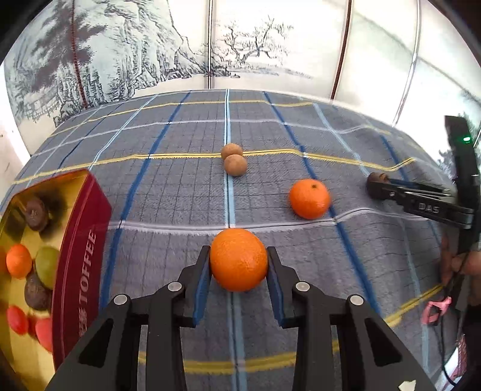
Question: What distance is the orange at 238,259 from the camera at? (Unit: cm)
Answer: 9.7 cm

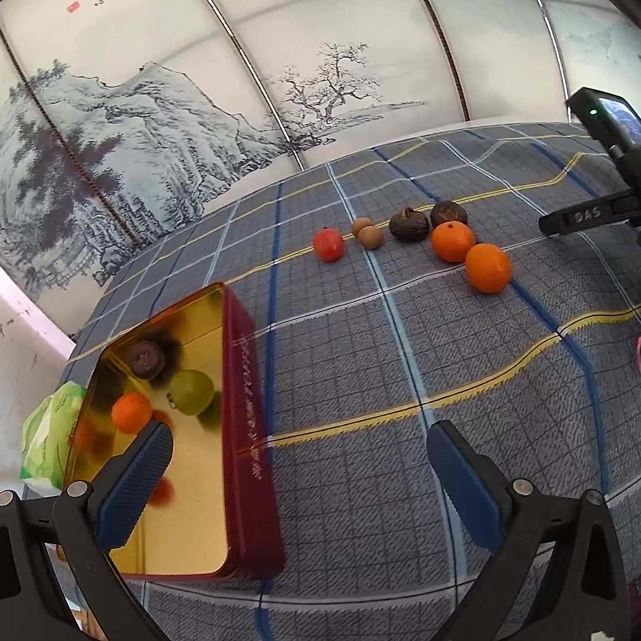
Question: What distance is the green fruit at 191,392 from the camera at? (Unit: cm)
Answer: 21.5 cm

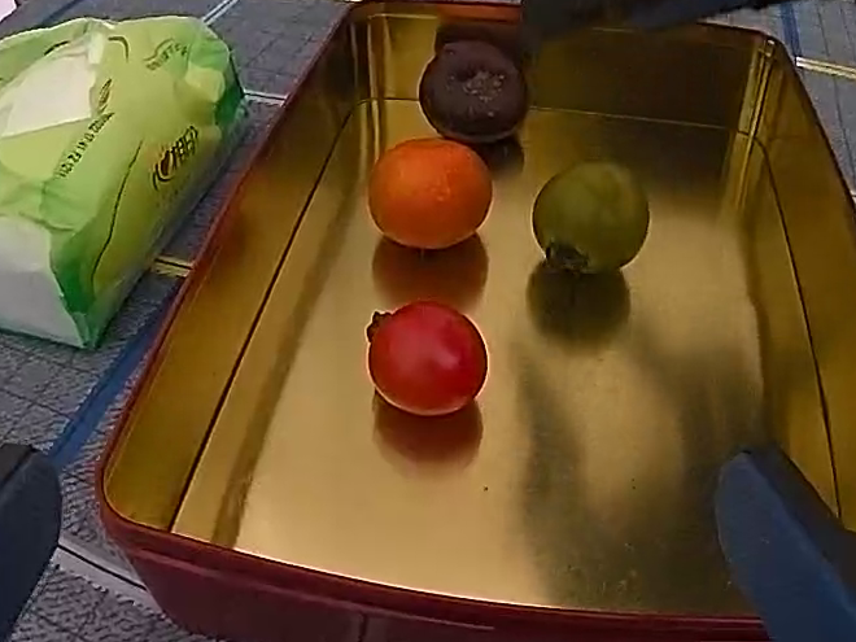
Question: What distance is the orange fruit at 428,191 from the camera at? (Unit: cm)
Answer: 24.6 cm

